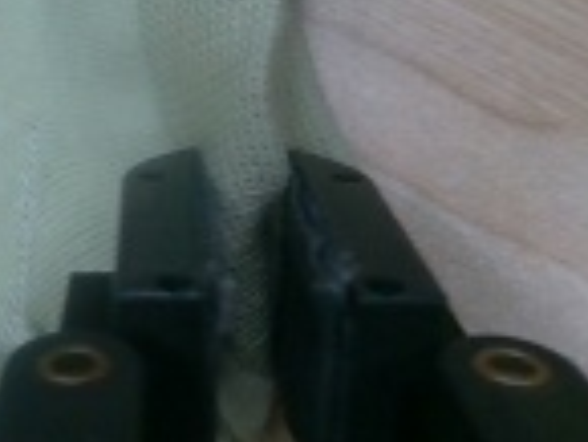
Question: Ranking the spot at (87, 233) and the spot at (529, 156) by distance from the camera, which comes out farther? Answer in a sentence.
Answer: Of the spot at (87, 233) and the spot at (529, 156), the one farther from the camera is the spot at (529, 156).

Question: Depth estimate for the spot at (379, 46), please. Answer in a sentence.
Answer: The spot at (379, 46) sits 12.6 cm from the camera.

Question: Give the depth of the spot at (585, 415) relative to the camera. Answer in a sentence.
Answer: The depth of the spot at (585, 415) is 7.0 cm.

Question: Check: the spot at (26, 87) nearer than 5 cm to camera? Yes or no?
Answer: No.

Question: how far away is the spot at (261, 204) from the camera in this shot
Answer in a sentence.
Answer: From the lens, the spot at (261, 204) is about 9.3 cm away.

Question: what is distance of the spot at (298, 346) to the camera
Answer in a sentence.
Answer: The camera sees the spot at (298, 346) at a depth of 8.5 cm.

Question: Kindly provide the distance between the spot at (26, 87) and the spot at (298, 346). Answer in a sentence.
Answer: A straight line from the spot at (26, 87) to the spot at (298, 346) would be 4.9 cm long.

